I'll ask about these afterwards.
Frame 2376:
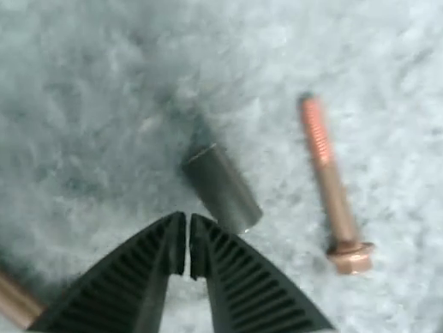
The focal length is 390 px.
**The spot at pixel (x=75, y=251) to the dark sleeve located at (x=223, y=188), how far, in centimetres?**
6 centimetres

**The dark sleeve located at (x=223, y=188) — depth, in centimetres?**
14 centimetres

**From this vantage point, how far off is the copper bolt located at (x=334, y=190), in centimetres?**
16 centimetres

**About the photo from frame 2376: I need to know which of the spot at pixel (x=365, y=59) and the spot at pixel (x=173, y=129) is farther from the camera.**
the spot at pixel (x=365, y=59)

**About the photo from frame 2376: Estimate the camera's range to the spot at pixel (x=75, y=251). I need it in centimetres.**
14 centimetres

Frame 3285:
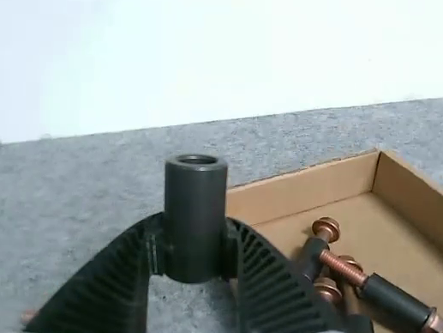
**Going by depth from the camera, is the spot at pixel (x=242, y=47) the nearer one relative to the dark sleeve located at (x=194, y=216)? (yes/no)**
no

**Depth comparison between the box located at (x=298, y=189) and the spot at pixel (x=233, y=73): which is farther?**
the spot at pixel (x=233, y=73)

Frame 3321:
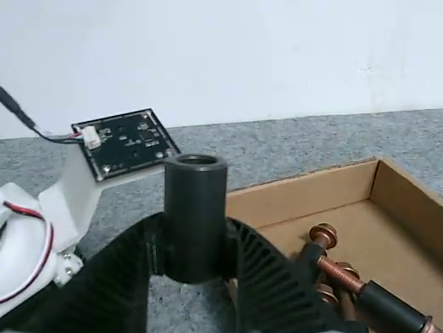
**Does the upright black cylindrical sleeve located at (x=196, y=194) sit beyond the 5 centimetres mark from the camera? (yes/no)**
yes

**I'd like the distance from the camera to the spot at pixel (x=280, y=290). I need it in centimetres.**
9 centimetres

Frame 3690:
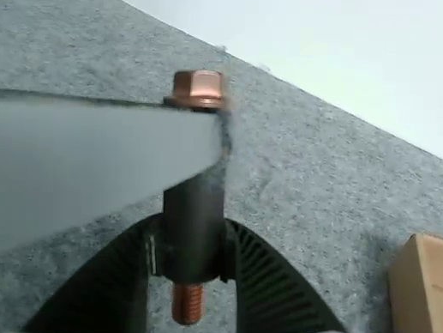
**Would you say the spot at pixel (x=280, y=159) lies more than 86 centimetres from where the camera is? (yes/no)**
no

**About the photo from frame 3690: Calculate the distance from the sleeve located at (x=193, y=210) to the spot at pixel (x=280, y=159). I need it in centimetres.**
24 centimetres

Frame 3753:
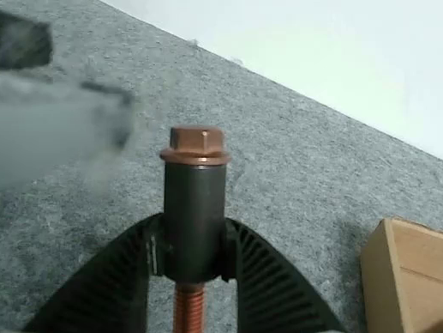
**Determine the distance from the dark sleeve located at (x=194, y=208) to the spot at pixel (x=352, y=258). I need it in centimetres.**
20 centimetres

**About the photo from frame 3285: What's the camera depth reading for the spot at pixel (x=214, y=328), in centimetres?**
24 centimetres

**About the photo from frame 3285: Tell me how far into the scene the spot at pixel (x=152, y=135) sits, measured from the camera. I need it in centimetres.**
45 centimetres

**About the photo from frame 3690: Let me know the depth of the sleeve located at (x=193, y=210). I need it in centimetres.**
11 centimetres

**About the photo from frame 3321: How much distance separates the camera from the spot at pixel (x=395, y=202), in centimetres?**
30 centimetres

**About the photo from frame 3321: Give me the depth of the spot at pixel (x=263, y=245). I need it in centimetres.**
11 centimetres

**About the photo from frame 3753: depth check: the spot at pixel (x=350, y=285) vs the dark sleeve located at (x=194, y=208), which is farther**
the spot at pixel (x=350, y=285)

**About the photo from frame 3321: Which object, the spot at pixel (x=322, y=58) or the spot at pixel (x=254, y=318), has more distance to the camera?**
the spot at pixel (x=322, y=58)

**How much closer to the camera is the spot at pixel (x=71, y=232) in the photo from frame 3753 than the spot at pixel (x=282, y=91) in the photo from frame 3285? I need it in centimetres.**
22 centimetres

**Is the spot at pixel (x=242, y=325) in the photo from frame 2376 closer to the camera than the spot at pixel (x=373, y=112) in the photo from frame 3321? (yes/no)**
yes

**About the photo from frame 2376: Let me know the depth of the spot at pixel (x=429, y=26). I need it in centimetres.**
19 centimetres

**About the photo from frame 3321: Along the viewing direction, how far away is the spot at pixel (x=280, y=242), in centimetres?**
29 centimetres

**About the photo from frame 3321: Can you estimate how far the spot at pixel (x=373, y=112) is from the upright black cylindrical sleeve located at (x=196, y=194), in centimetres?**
42 centimetres

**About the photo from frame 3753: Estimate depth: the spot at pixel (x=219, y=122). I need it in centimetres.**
37 centimetres

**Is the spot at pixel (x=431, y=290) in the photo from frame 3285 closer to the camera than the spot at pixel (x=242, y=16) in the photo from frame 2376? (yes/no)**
no

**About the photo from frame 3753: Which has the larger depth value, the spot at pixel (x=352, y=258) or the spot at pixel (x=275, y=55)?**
the spot at pixel (x=275, y=55)

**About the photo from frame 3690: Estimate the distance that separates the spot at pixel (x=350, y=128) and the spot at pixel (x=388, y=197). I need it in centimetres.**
10 centimetres

